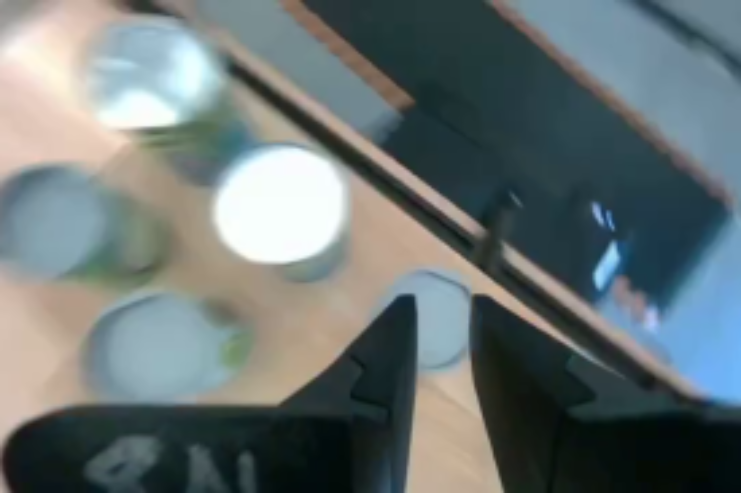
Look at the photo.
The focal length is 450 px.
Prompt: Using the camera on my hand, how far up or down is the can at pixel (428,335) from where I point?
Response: Down: 9 cm.

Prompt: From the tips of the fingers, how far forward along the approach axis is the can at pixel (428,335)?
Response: About 14 cm.

